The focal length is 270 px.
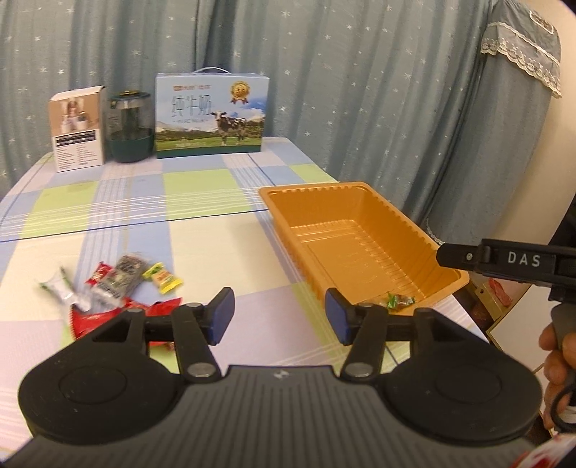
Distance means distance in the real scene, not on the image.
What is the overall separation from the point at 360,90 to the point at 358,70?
0.094 metres

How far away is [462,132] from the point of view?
1.056 metres

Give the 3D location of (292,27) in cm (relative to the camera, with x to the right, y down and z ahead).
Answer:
(3.7, -63.5, 67.9)

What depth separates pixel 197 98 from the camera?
552 millimetres

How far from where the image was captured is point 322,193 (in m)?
0.445

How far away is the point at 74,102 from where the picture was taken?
420 millimetres

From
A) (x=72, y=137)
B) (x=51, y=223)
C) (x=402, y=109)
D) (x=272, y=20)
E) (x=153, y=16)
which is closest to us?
(x=51, y=223)

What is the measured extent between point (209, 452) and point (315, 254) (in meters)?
0.370

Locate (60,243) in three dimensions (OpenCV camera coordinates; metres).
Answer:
(-0.349, 0.025, 0.319)

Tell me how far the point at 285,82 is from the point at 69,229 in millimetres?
748

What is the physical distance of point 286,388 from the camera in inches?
2.12

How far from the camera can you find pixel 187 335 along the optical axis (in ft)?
0.250

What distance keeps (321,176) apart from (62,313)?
57.9 centimetres

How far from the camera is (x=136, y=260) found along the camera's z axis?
0.305 meters

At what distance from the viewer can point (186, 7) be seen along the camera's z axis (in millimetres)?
501

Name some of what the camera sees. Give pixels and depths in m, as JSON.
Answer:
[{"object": "small tan box", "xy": [77, 130], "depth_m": 0.459}, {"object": "starry curtain", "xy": [324, 90], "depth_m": 0.853}, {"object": "checked table", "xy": [202, 230], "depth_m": 0.406}, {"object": "bigger red bag", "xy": [88, 322], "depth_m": 0.212}]

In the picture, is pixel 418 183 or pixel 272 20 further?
pixel 418 183

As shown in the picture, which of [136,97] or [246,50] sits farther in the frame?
[246,50]
